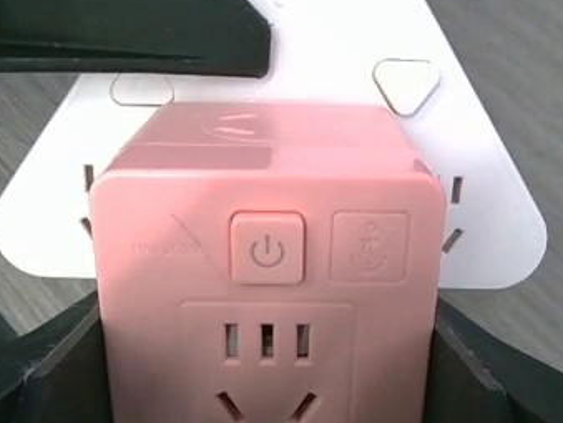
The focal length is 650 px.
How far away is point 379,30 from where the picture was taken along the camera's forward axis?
0.16 meters

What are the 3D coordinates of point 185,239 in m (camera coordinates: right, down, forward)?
(-0.016, 0.005, 0.108)

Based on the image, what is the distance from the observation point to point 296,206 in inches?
4.18

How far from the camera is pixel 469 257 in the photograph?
174 mm

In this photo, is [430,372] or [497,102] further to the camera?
[497,102]

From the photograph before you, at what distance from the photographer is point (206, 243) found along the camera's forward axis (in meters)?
0.11

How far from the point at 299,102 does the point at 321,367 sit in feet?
0.24

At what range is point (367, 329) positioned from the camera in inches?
4.43

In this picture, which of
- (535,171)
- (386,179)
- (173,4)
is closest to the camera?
(386,179)

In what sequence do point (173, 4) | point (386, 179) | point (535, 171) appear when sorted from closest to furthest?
point (386, 179) < point (173, 4) < point (535, 171)

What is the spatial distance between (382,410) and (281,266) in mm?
34

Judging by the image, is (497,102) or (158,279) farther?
(497,102)

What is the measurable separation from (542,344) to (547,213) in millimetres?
47

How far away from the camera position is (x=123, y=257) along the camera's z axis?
4.32 inches

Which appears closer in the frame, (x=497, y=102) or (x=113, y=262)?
(x=113, y=262)

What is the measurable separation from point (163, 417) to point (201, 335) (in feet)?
0.06

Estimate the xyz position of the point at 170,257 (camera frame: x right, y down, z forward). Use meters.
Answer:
(-0.019, 0.008, 0.109)

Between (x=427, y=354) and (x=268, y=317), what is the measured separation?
0.03m

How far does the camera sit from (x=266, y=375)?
0.12 metres

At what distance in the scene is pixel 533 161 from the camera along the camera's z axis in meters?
0.24

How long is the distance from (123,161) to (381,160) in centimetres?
4.4

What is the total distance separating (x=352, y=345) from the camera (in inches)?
4.47

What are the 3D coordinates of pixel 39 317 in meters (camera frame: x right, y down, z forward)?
(-0.095, 0.042, 0.255)
